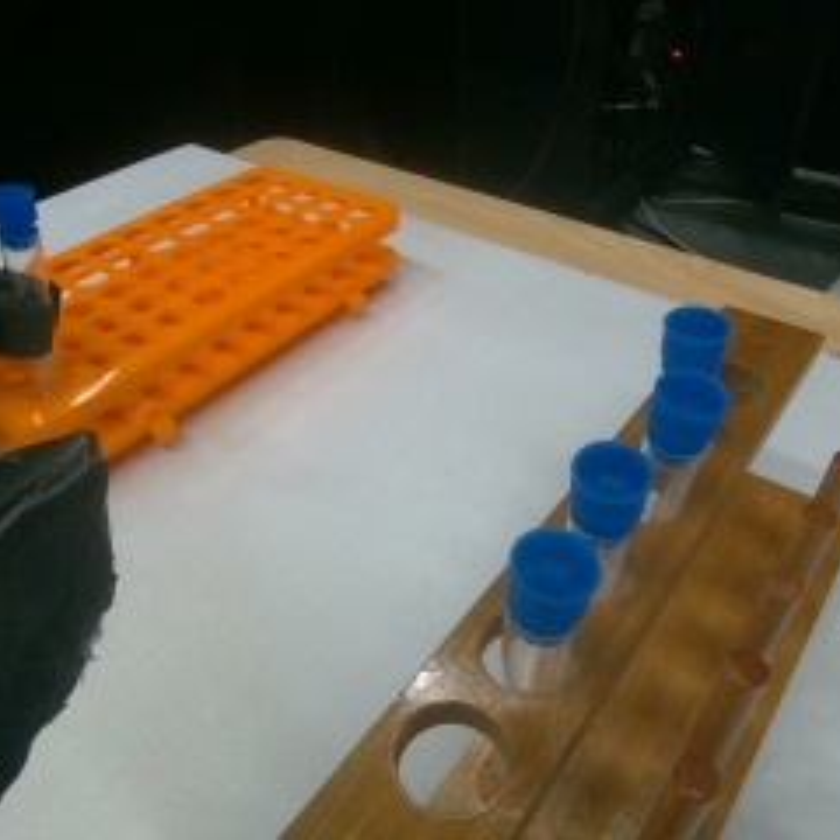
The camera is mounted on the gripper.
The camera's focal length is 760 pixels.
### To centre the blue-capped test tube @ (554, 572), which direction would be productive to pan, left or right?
right

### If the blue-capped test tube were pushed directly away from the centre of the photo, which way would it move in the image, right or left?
right

